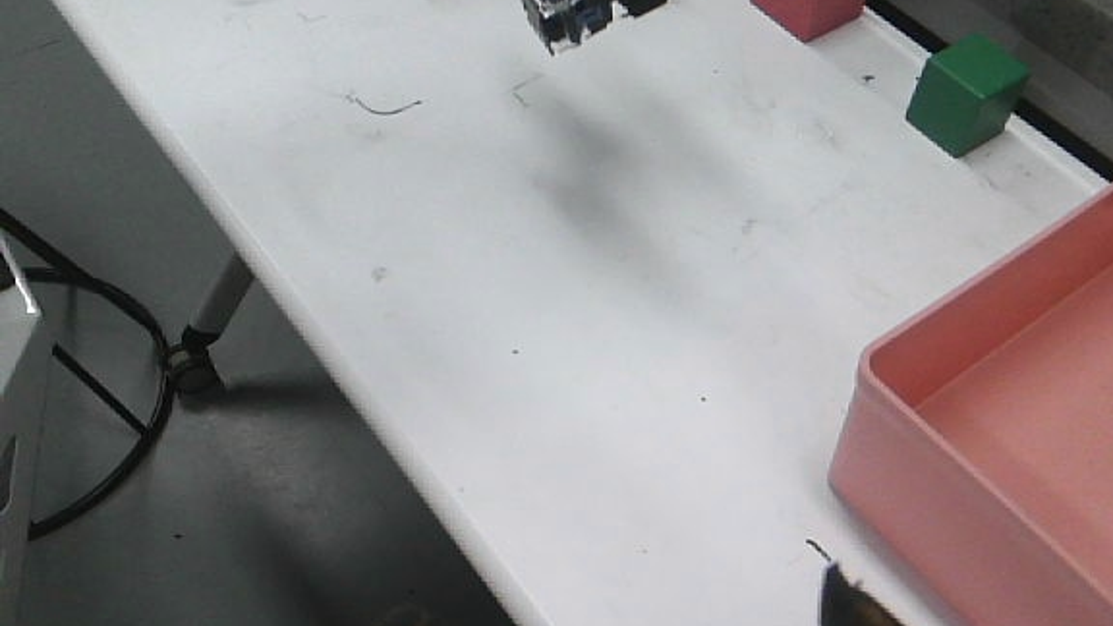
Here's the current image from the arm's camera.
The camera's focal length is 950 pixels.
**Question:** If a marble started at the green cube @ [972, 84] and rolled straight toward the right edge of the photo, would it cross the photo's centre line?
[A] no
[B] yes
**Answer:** A

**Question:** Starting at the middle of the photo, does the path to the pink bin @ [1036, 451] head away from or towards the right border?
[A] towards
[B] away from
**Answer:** A

